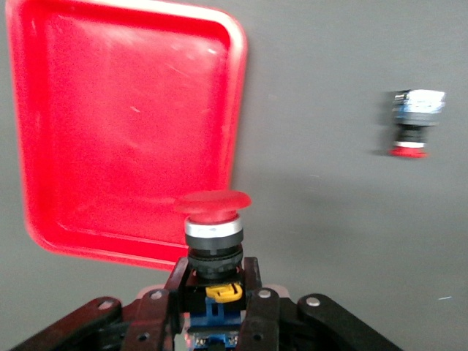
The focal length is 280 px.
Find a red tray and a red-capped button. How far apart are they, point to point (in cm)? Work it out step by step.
Red tray: pixel (129, 84), depth ≈ 35.2 cm
Red-capped button: pixel (207, 208), depth ≈ 13.5 cm
Difference across the image ≈ 17.8 cm
Depth difference = 35.2 - 13.5 = 21.7 cm
Total distance = √(difference across the image² + depth difference²) = √(17.8² + 21.7²) = 28.1 cm
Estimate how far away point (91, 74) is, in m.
0.350
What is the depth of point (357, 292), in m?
0.426
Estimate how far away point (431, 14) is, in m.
0.315
